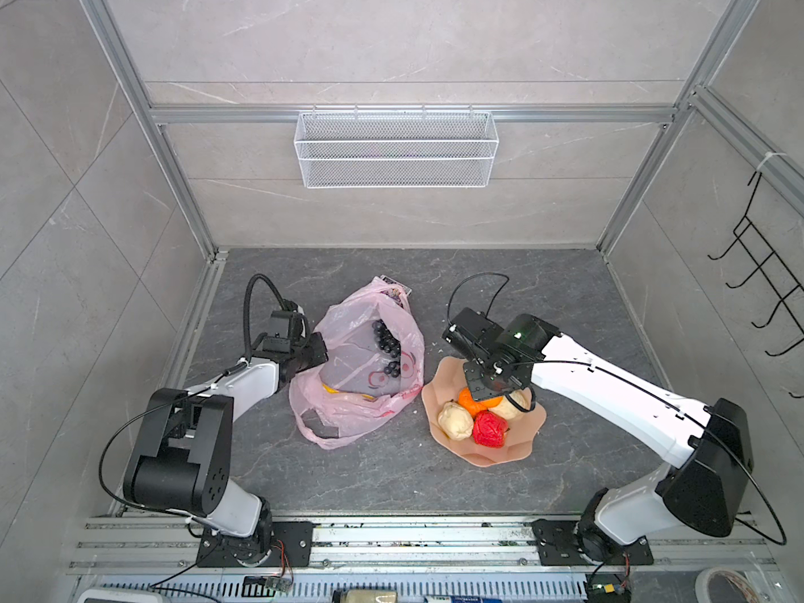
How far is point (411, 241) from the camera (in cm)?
126.6
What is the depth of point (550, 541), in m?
0.75
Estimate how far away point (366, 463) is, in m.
0.85
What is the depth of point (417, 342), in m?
0.91
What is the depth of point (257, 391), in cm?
61.6
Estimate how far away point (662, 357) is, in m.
1.04
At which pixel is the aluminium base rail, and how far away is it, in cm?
(721, 558), 74.6 cm
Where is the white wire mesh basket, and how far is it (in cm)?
(327, 158), 95.5 cm
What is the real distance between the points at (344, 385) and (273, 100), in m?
0.66
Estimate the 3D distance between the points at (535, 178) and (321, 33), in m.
0.62
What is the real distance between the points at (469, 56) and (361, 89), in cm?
23.5
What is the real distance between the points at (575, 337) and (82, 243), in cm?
108.8
